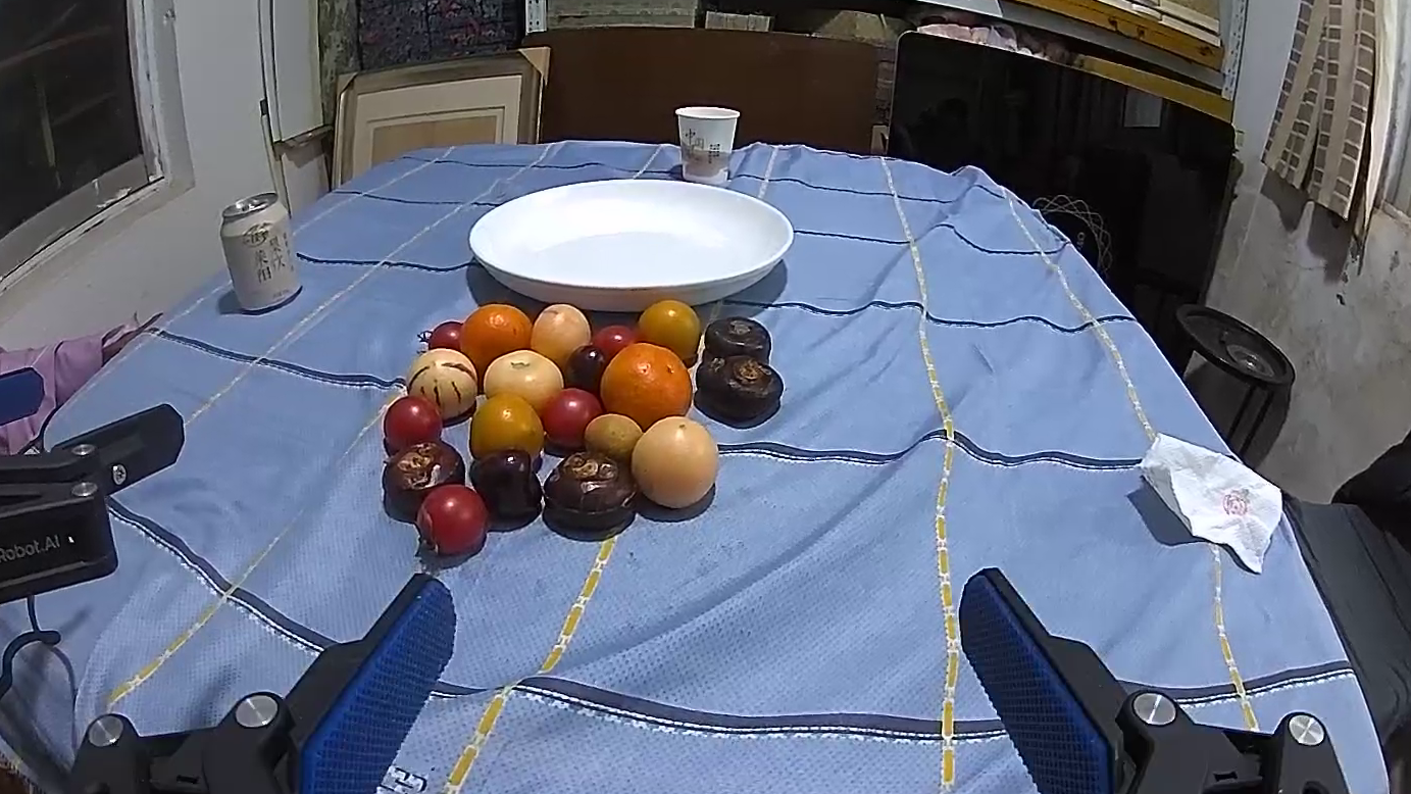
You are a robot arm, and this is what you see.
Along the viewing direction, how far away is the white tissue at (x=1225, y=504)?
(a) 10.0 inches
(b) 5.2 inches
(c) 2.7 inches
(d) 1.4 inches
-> (a)
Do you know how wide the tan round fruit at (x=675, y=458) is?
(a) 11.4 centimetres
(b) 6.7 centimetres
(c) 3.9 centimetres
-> (c)
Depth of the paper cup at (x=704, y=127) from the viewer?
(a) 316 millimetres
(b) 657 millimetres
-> (b)
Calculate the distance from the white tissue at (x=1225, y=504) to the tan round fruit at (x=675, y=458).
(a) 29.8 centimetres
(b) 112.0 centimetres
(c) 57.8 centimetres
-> (a)
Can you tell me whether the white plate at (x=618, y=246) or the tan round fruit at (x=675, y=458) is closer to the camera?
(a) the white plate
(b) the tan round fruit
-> (b)
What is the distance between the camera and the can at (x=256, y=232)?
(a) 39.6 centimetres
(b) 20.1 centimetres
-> (a)
